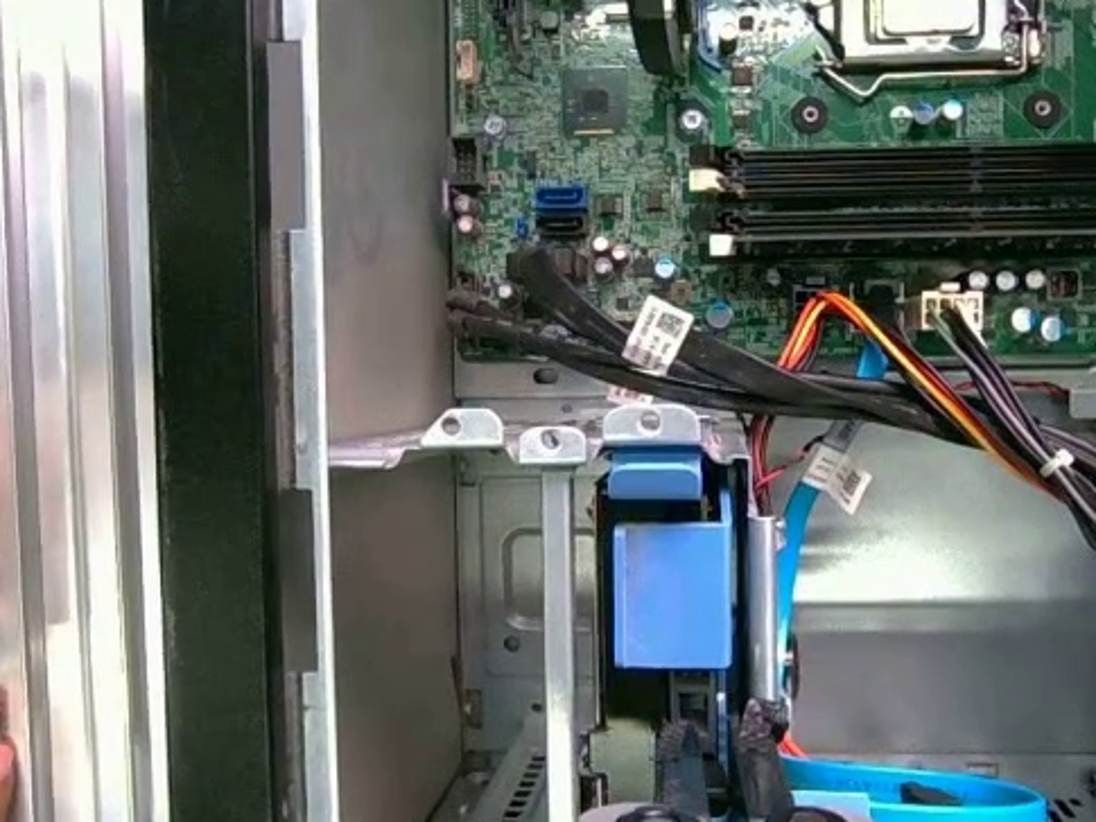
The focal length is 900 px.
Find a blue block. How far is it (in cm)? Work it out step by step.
Location: (670, 567)
Opposite edges: (673, 525), (673, 669)
Size in the image = 669 − 525 = 144 px
True size ≈ 2.6 cm
Depth = focal length × true size ÷ size in the image = 900 × 2.6 ÷ 144 = 16.2 cm
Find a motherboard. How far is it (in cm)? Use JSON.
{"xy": [755, 84], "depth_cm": 29.4}
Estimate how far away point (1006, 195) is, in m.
0.284
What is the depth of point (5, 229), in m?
0.332
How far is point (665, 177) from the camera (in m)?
0.296
